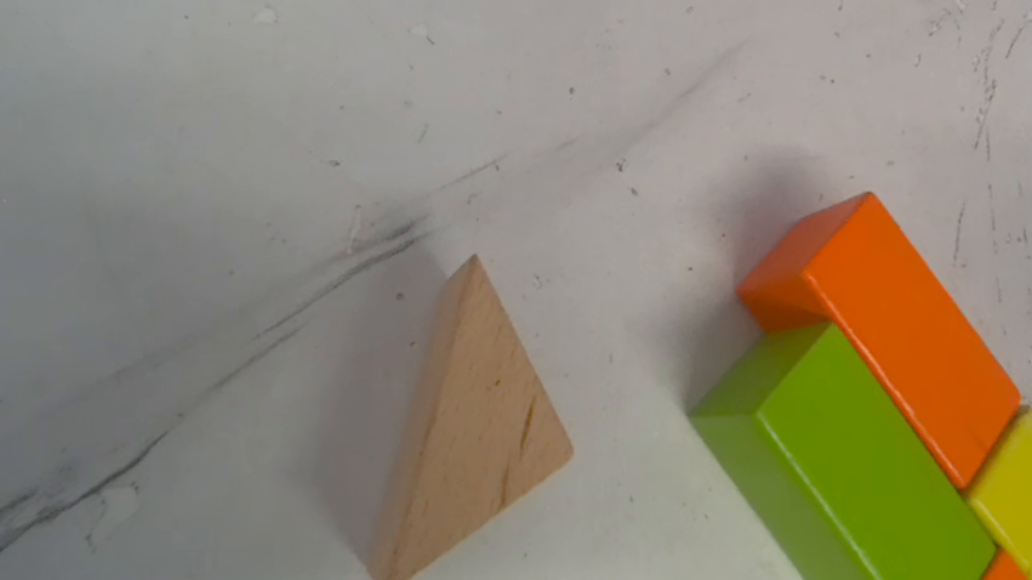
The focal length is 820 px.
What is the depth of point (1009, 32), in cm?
26.6
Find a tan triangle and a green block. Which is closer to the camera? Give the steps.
Tan triangle: pixel (483, 443), depth ≈ 14.8 cm
Green block: pixel (807, 433), depth ≈ 17.1 cm
Compare the depths: 14.8 < 17.1
Closer: tan triangle
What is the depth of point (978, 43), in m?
0.260
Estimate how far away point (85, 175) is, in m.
0.161
